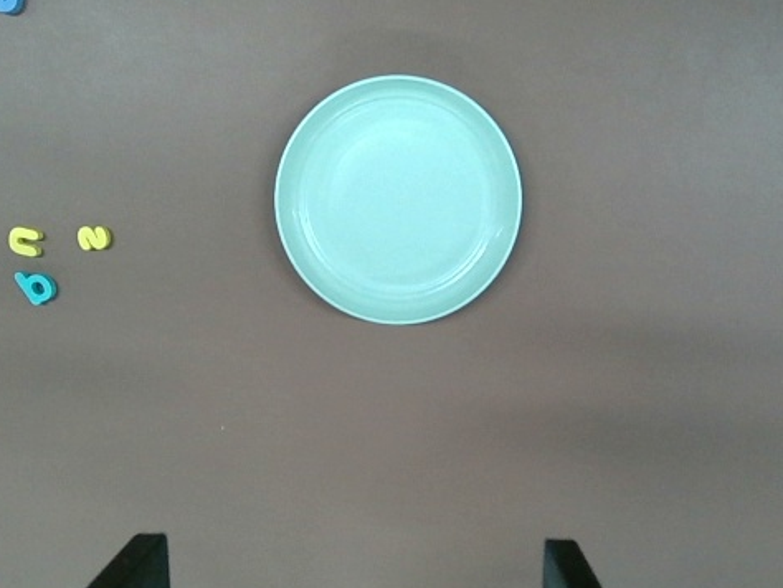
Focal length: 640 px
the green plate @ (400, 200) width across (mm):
200
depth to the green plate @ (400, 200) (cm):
53.5
